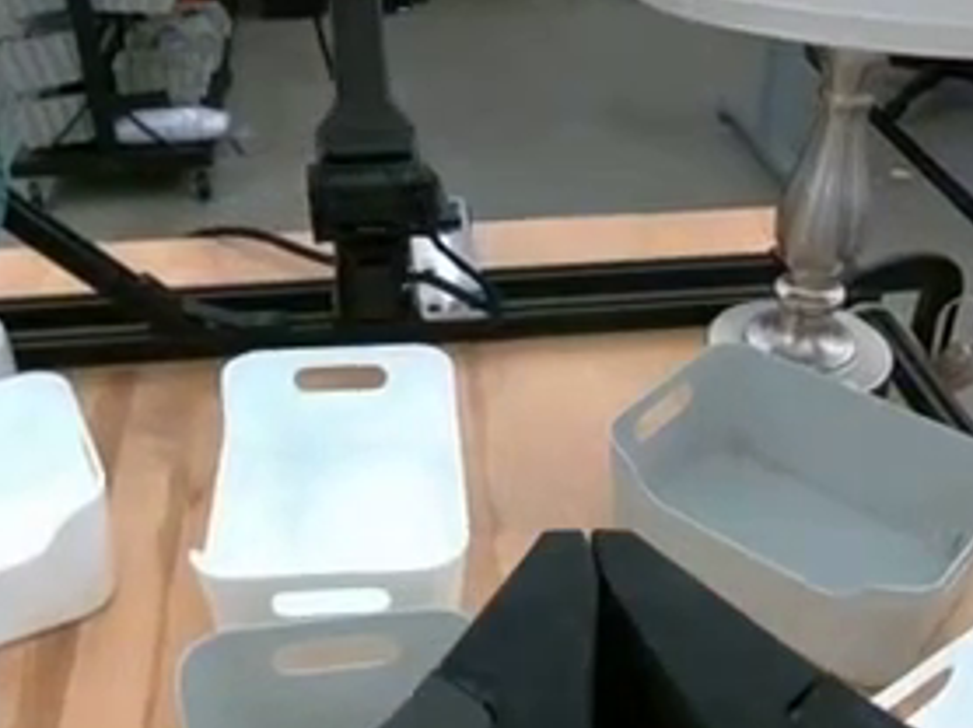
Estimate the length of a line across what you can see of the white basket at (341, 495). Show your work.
True size ~ 13.1 cm
Edge pixels: (216, 493), (464, 474)
Size in pixels = sqrt((464 - 216)**2 + (493 - 474)**2) = 249 px
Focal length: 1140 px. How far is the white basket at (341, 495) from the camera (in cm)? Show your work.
Depth = focal length * true size / size in pixels = 1140 * 13.1 / 249 = 60.0 cm
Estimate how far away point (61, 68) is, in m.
2.50
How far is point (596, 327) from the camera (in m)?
0.83
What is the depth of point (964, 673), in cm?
50.0
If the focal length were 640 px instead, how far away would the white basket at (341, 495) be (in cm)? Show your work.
Depth = focal length * true size / size in pixels = 640 * 13.1 / 249 = 33.7 cm
